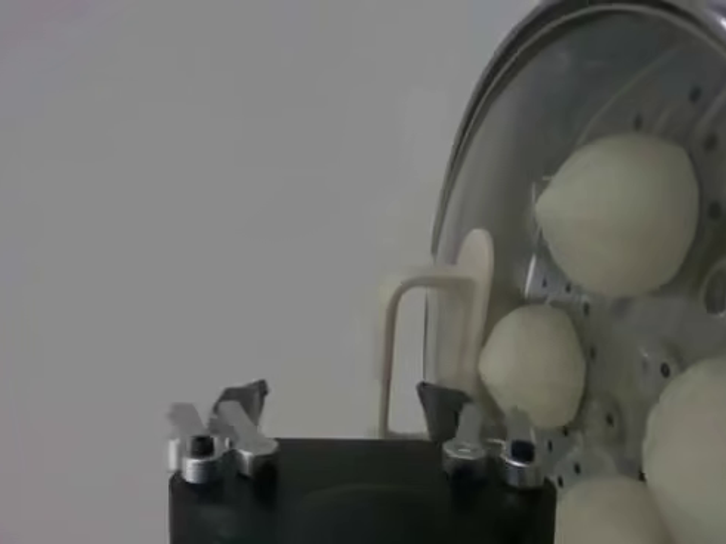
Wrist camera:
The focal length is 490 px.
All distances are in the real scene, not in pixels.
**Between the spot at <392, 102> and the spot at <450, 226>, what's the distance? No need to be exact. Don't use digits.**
twenty-three centimetres

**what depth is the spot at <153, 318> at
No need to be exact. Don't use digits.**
forty-eight centimetres

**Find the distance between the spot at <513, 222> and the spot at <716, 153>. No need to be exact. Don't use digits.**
twelve centimetres

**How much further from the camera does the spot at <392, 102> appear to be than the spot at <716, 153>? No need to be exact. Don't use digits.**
twenty-eight centimetres

